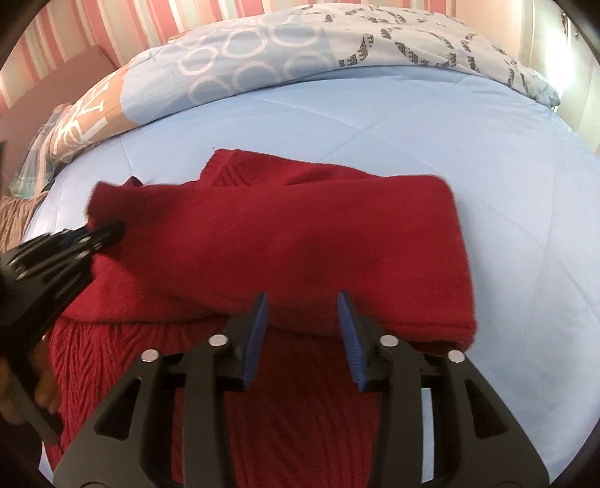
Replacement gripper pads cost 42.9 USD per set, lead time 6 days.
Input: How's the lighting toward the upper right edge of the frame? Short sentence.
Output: It is bright there, with a washed-out glare near the edge.
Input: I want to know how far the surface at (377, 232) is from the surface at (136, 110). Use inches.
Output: 22.8
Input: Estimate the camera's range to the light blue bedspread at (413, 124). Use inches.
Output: 9.7
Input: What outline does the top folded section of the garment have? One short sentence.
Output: It is roughly rectangular with rounded corners.
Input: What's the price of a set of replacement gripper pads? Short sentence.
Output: A set costs 42.9 USD.
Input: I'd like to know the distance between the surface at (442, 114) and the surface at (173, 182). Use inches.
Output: 15.1
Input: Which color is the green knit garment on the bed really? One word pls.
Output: Red
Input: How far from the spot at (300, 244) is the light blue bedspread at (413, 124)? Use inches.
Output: 9.2
